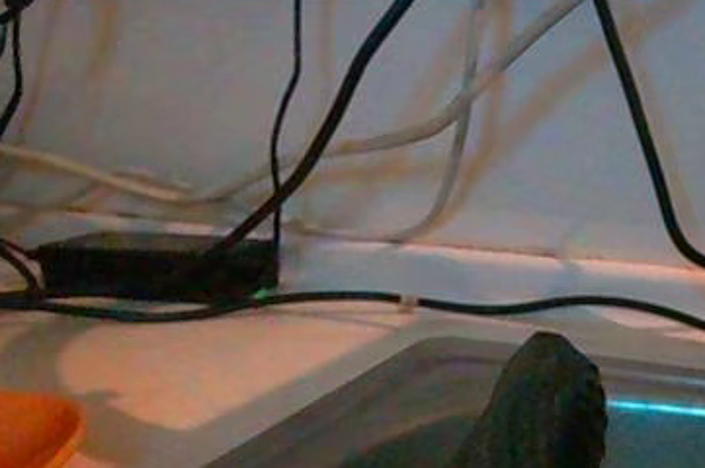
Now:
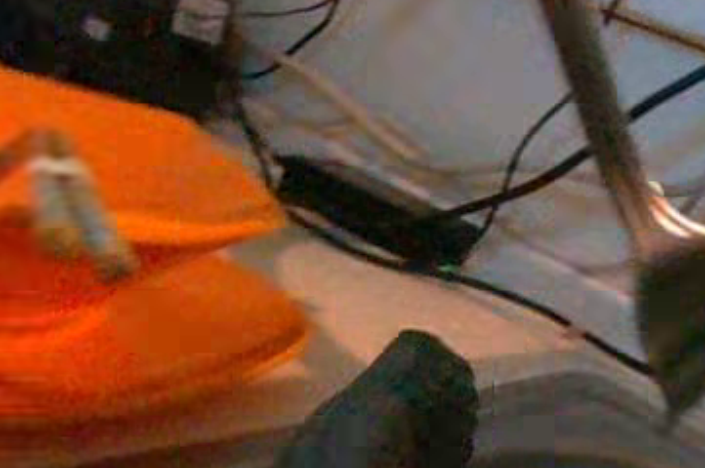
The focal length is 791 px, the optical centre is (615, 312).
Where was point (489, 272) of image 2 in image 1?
[307, 280]
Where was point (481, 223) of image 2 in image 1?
[269, 234]
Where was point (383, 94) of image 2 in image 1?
[117, 144]
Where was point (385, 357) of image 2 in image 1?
on the gripper
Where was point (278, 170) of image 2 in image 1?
[36, 266]
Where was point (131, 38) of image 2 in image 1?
out of view
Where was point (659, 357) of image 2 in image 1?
moved
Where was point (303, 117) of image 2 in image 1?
[47, 201]
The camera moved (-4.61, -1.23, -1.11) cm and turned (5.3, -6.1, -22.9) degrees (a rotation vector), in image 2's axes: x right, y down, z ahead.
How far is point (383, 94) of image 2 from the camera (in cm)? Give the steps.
In image 1: (117, 144)
Lens distortion: small
With the camera's turn undone = (117, 144) rotated by (-5.3, 6.1, 22.9) degrees = (317, 74)
Parallax in x = 317 - 383 = -66 px
Pixels from centre = 317 - 615 = -298 px
Depth = (focal length * move right - pixels from centre * move ahead) / parallax = (791 * (-4.61) - (-298) * (-1.11)) / (-66) = (-3646.51 - 330.78) / (-66) = -3977.29 / (-66) = 60.3 cm
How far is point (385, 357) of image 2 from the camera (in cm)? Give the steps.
In image 1: it moves with the camera, so can't triangulate
Depth by eye ~ 9.7 cm
